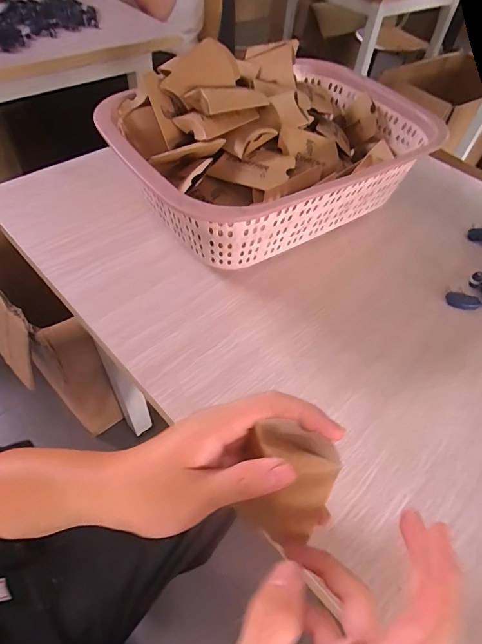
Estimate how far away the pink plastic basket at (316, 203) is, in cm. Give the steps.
Opposite edges: (138, 184), (447, 126)
Actual size ≈ 38.0 cm
Size in pixels = √((447 - 138)² + (184 - 126)²) = 314 px
Focal length ≈ 380 px
Distance from the camera = focal length × actual size / size in pixels = 380 × 38.0 / 314 = 46.0 cm
